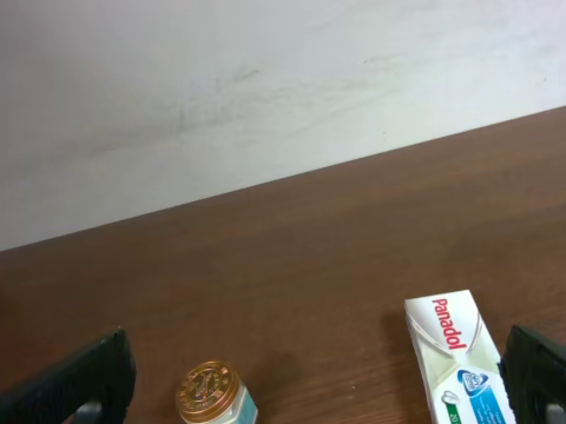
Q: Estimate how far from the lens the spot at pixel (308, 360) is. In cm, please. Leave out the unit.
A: 30.6
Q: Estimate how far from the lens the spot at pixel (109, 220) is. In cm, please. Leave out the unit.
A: 69.1
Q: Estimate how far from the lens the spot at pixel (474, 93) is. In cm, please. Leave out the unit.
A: 57.4
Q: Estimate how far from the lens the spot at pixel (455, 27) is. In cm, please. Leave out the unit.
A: 53.1
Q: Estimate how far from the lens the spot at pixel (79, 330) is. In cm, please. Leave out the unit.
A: 43.5
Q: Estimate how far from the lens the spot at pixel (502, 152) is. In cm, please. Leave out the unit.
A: 50.7
